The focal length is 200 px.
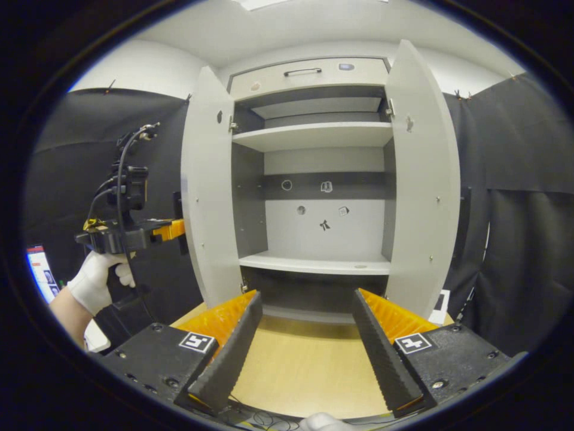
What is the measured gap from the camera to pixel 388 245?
625mm

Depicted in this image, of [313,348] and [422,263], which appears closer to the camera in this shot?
[422,263]

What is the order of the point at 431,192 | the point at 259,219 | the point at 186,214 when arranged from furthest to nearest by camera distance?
the point at 259,219, the point at 186,214, the point at 431,192

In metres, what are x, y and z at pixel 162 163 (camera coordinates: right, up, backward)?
(-0.723, 0.338, -0.905)

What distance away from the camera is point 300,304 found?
2.345 ft

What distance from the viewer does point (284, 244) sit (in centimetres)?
94.6

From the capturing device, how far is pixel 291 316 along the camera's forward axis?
647 millimetres

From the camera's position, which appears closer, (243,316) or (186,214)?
(243,316)

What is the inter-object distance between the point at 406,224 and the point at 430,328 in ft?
1.157

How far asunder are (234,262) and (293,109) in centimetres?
70.1

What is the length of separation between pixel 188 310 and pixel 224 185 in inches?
38.63

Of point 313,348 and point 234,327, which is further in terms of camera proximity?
point 313,348

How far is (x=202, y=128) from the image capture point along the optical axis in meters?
0.385

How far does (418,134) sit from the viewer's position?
0.247 meters

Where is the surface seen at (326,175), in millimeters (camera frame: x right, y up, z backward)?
(171, 200, -819)

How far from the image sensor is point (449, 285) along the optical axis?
801 millimetres

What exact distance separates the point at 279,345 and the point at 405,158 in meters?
0.820

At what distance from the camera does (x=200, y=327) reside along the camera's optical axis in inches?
3.42

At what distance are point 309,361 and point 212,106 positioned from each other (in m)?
0.952

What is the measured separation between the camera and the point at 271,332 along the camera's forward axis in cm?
68.8

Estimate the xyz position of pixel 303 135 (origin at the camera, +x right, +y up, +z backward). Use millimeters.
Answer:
(45, 277, -541)

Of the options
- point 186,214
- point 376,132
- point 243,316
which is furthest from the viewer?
point 376,132

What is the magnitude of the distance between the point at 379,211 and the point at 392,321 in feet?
2.536
